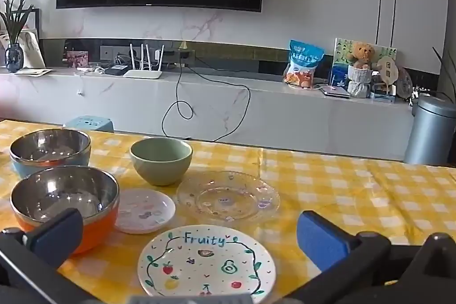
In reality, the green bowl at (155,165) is 8.7cm wide.
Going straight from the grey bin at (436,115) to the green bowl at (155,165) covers 147.2cm.
